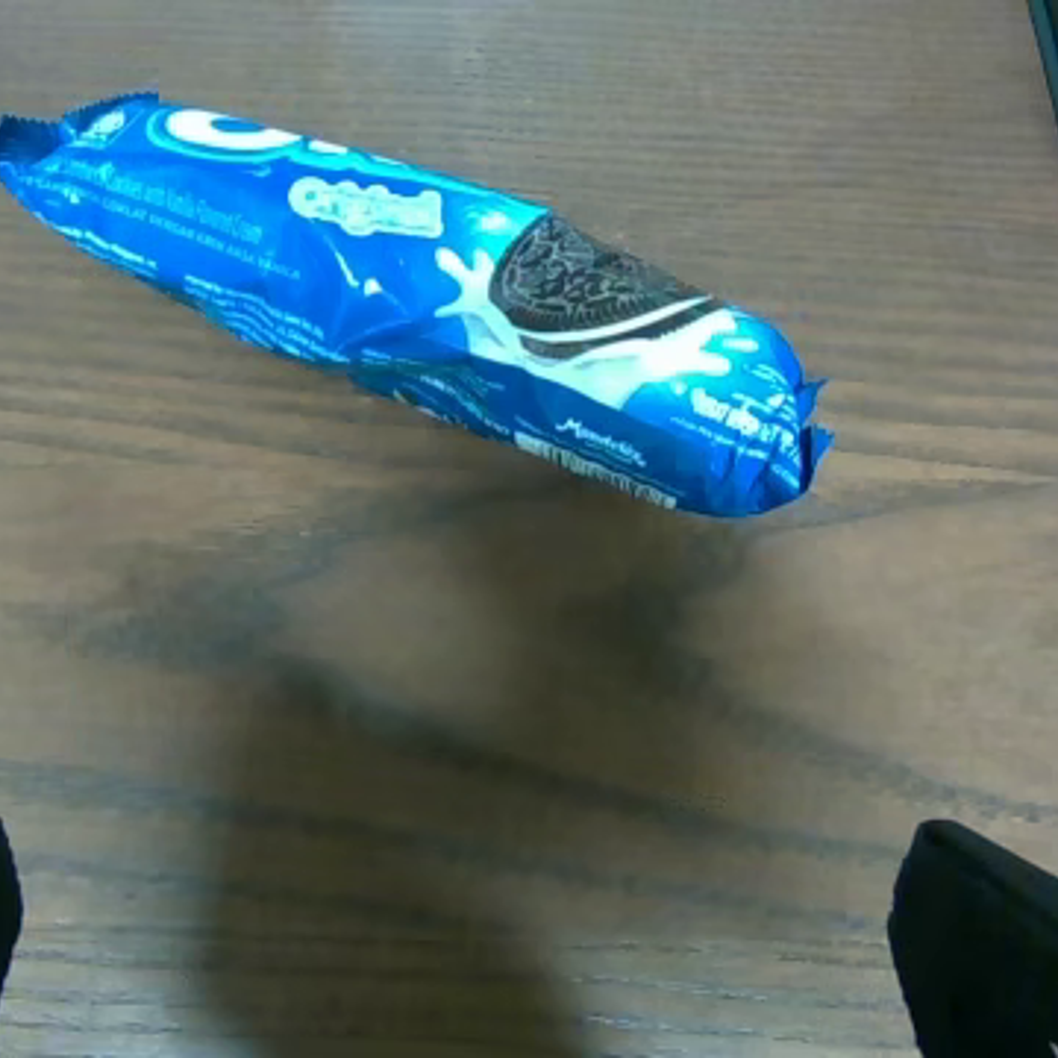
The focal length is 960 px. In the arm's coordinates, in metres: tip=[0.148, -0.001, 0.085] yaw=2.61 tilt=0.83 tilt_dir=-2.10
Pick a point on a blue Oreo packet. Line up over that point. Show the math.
Blue Oreo packet: pixel (415, 295)
Going straight down, the gripper lands at: (444, 887)
Gap right in the image ≈ -0.007 m
Gap up in the image ≈ 0.111 m
Image right, in the arm's axes = (cos(yaw), sin(yaw)) = (cos(2.61), sin(2.61)) = (-0.862, 0.507)
Image up, in the arm's axes = (-sin(yaw), cos(yaw)) = (-0.507, -0.862)
Move = gap right × image right + gap up × image up = -0.007 × (-0.862, 0.507) + 0.111 × (-0.507, -0.862) = (-0.050, -0.099) m
Goal = tip + move = (0.148, -0.001) + (-0.050, -0.099) = (0.098, -0.100) m
Length of the move = √((-0.050)² + (-0.099)²) = 0.111 m
Lined up already (within 0.02 m)? 0.111 ≥ 0.02, so no
